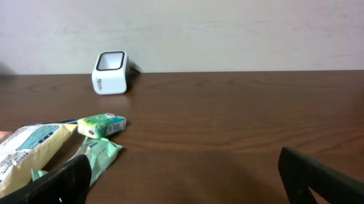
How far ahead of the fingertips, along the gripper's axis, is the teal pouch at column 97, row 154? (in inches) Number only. 6
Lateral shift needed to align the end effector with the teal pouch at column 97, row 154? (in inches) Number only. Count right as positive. -5
